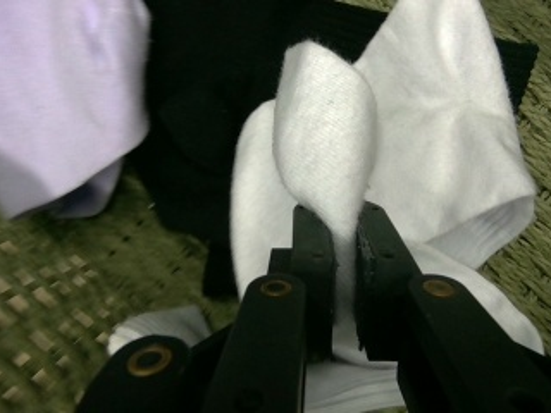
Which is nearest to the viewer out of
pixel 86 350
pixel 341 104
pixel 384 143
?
pixel 341 104

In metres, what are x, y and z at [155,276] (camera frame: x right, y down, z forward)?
(-0.057, 0.033, 0.183)

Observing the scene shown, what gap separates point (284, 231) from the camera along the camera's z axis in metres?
0.121

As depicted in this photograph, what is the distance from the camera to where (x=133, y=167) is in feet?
0.572

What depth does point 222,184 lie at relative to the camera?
0.526 ft

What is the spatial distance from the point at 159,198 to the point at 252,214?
5.3 cm

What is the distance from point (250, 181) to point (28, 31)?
0.111 meters

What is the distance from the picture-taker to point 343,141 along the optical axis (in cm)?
9.3

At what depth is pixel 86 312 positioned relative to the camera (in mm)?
157

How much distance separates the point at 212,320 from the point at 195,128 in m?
0.090

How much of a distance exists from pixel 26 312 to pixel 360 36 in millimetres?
163

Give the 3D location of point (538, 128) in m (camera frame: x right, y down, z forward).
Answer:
(0.116, -0.035, 0.156)

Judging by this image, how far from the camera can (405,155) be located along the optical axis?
115mm

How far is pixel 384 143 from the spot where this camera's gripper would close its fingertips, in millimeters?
35

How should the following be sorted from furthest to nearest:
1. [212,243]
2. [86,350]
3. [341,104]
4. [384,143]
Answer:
1. [212,243]
2. [86,350]
3. [384,143]
4. [341,104]

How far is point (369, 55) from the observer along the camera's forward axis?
0.146m

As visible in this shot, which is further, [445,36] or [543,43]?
[543,43]

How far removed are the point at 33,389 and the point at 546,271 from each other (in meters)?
0.200

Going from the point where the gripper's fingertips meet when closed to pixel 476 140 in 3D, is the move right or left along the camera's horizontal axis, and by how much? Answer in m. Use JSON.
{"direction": "right", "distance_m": 0.048}

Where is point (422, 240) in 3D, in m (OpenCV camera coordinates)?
(0.045, 0.010, 0.110)

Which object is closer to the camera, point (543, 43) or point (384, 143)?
point (384, 143)

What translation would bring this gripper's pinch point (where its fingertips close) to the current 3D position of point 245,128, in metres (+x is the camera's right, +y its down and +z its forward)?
(-0.029, -0.038, 0.039)

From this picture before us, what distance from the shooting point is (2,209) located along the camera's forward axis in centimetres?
15.4

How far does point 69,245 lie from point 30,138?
0.177ft

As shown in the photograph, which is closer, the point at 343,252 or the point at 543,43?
the point at 343,252

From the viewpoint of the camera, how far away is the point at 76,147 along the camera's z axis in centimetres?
14.9

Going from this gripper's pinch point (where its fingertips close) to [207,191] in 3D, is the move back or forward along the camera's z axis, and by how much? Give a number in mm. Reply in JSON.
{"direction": "forward", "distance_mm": 48}
